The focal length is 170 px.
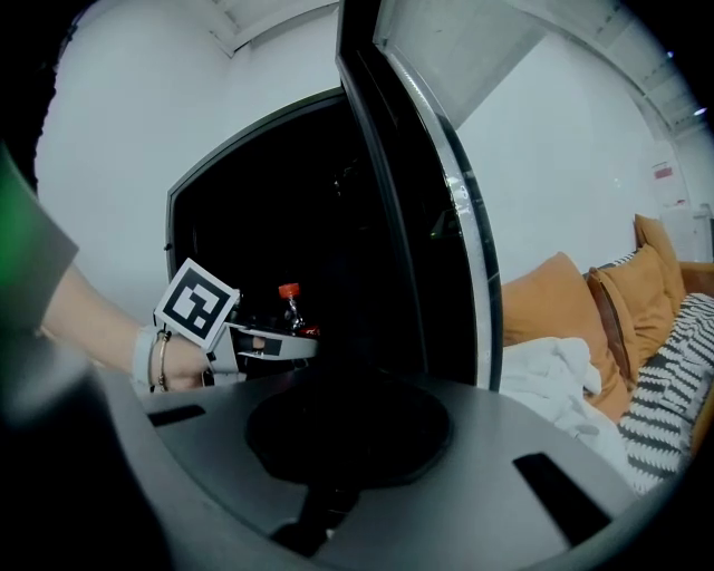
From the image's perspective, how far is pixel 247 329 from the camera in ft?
0.494

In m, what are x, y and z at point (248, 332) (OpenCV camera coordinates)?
(-0.112, 0.051, 0.150)

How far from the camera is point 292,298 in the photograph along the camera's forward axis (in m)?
0.234

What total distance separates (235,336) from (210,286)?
59 millimetres

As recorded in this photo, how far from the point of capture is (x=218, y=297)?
0.454ft

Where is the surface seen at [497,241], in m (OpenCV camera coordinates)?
(0.385, -0.115, 0.384)

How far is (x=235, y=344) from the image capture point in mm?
153

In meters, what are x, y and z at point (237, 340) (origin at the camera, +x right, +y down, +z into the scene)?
(-0.131, 0.062, 0.154)

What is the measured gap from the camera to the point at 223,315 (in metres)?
0.139

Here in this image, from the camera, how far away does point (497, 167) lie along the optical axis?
0.381m

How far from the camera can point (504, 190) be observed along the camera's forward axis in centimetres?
38.4

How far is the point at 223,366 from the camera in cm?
13.5

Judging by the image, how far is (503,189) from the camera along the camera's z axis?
15.16 inches

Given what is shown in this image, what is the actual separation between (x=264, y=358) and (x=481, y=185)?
2.152 ft
